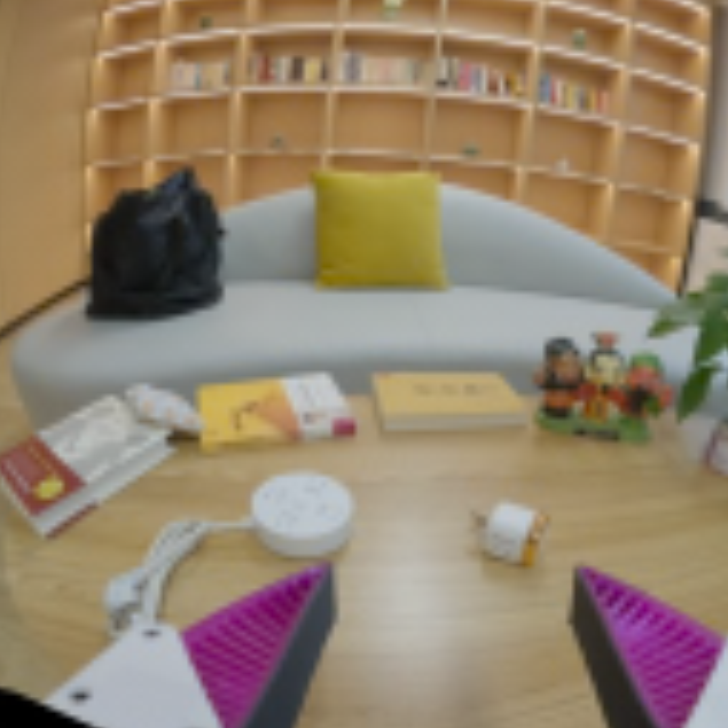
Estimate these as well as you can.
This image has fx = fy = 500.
(1) camera to pixel (174, 226) distance pls
Answer in a sentence.
Solution: It's about 43in away.
(2) please estimate depth for pixel (272, 472)
Answer in a sentence.
Solution: It's roughly 22in from the lens.
(3) When you look at this picture and think about how far things are from the camera, which would you say is nearer, pixel (392, 169) or pixel (415, 478)? Answer in a sentence.
Solution: The closer one is pixel (415, 478).
(4) how far is pixel (415, 478) from pixel (392, 169) in real life
Tell me briefly.
Solution: Roughly 100in.
(5) Pixel (495, 2) is less than 200in from camera, true? Write 1 for yes and 0 for no.
Solution: 1
(6) I want to know how far pixel (524, 570) is from pixel (174, 226). Tell me briefly.
Solution: Estimated: 41in.
(7) Depth to pixel (398, 163), please. Tell me briefly.
Solution: 108in, roughly.
